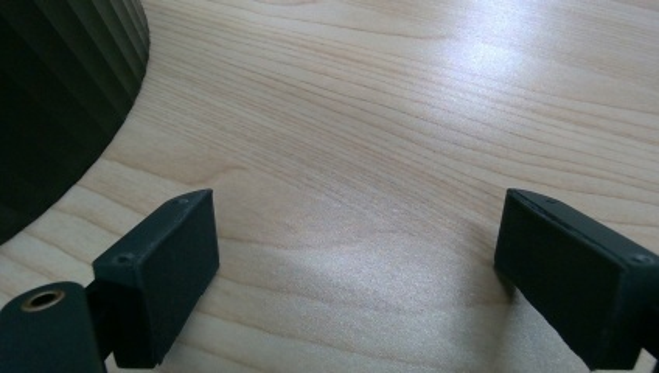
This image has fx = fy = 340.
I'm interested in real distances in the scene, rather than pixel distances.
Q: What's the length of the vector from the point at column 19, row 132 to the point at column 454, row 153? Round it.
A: I get 13 centimetres.
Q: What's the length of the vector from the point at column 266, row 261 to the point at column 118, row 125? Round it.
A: I get 8 centimetres.
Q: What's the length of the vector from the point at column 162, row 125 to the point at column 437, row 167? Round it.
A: I get 10 centimetres.
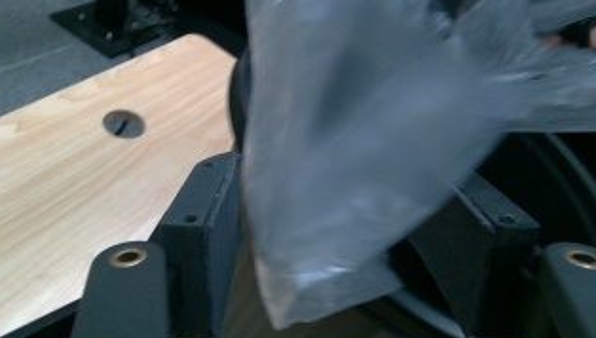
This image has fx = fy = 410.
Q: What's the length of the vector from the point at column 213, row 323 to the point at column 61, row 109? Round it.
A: I get 49 centimetres.
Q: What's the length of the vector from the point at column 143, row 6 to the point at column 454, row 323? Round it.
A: I get 191 centimetres.
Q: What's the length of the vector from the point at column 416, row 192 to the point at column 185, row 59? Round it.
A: I get 60 centimetres.
